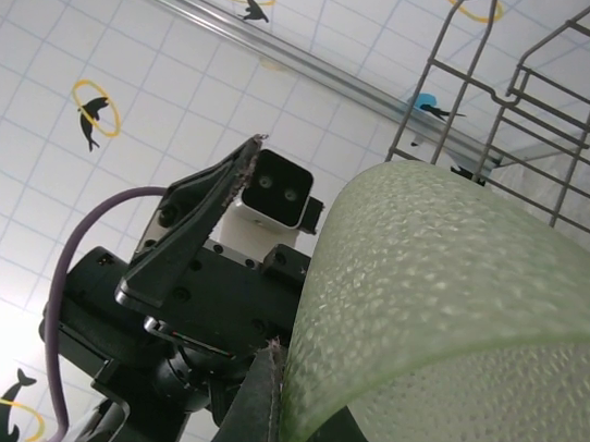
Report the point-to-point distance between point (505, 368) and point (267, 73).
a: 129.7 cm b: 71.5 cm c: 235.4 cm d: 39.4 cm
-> b
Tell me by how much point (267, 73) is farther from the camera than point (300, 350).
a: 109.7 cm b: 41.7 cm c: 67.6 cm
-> c
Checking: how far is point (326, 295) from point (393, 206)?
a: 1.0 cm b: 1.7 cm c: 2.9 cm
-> c
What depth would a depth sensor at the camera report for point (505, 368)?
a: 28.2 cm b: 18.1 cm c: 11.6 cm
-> c
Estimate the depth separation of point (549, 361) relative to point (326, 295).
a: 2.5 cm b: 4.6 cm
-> a
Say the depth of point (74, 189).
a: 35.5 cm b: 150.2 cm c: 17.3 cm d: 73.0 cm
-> d
